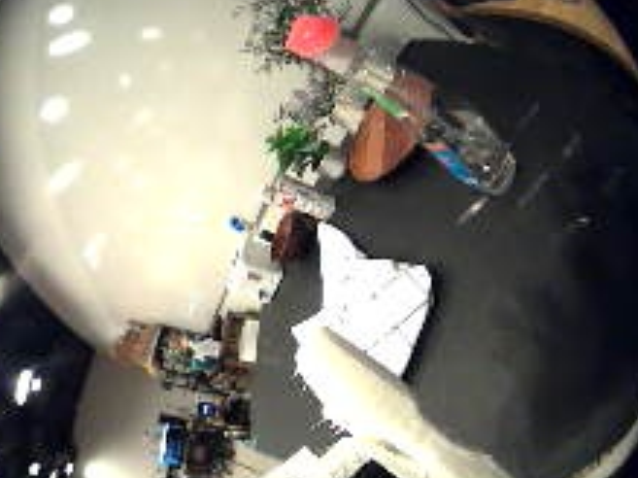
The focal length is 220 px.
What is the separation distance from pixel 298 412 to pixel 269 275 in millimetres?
506

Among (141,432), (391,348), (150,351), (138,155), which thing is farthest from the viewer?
(141,432)

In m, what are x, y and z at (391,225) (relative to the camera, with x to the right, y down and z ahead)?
(0.136, -0.025, 0.410)

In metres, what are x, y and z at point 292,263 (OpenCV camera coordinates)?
(-0.095, 0.092, 0.814)

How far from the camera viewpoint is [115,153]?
0.72m

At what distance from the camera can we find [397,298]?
27.9cm

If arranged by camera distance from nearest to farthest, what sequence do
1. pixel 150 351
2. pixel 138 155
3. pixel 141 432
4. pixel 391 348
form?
pixel 391 348
pixel 138 155
pixel 150 351
pixel 141 432

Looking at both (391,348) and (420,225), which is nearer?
(391,348)

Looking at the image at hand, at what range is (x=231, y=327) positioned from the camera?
1.50 meters

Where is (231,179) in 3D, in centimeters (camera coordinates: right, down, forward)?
(-38.6, -27.6, 93.3)

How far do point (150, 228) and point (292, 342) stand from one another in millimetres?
1075

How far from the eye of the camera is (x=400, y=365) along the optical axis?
0.24 m

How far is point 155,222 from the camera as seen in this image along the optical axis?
102.7cm

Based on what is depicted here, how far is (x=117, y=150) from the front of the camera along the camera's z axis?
2.349 feet

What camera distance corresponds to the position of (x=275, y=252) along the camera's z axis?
78.1 cm

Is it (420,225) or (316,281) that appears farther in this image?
(316,281)

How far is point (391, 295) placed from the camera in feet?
0.95

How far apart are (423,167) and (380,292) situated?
0.770ft

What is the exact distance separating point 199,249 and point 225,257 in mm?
170

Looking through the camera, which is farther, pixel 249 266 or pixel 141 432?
pixel 141 432

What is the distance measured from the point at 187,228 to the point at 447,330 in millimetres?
1233

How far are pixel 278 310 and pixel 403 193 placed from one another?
60.4 centimetres

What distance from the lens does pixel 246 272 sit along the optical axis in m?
0.80
